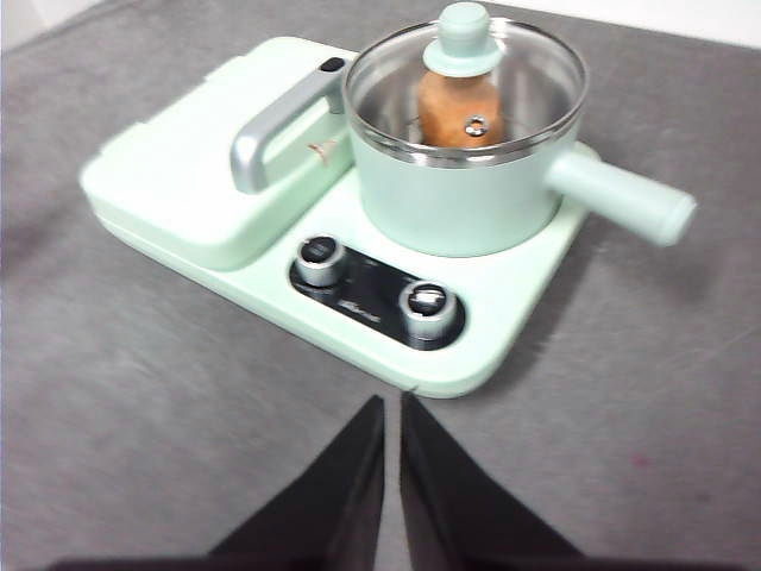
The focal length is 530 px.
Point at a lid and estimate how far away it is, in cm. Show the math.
Pixel: (464, 54)
Edge pixels: (437, 29), (500, 56)
Apparent span = √((500 − 437)² + (56 − 29)²) = 69 px
Physical span ≈ 4.3 cm
Distance from the camera = focal length × physical span ÷ apparent span = 530 × 4.3 ÷ 69 = 33.0 cm
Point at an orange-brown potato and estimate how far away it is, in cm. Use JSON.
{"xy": [451, 113], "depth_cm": 35.1}
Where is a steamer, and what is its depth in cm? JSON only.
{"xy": [452, 202], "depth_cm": 33.8}
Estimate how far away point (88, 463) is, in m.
0.359
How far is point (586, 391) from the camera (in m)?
0.366
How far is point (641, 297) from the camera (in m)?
0.411
